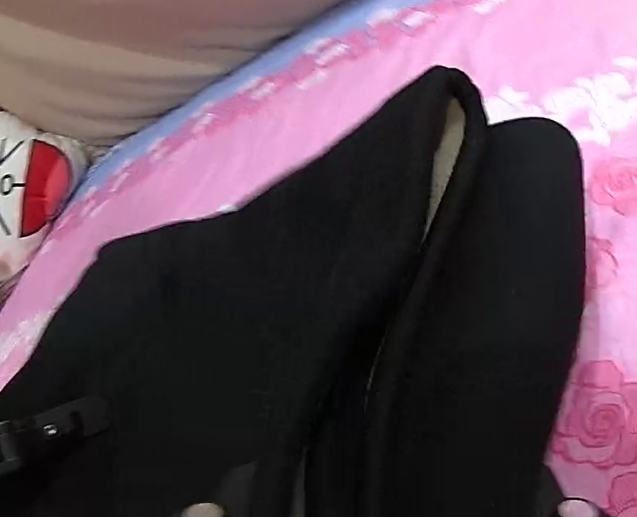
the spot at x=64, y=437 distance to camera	0.18 meters
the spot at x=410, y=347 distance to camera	0.12 meters
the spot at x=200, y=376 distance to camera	0.21 meters
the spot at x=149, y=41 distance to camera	0.60 meters
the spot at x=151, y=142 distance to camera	0.71 meters
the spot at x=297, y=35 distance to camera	0.59 meters
